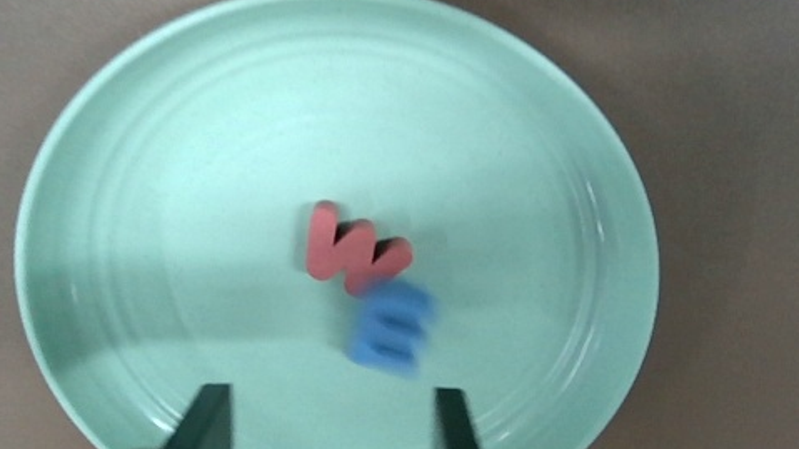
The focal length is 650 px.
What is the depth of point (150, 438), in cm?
23.7
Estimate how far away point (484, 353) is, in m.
0.23
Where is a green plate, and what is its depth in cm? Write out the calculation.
Pixel: (384, 104)
Edge pixels: (55, 394), (613, 130)
Apparent size = √((613 − 55)² + (394 − 130)²) = 617 px
Physical size ≈ 19.5 cm
Depth = focal length × physical size ÷ apparent size = 650 × 19.5 ÷ 617 = 20.5 cm
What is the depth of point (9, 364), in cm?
24.4
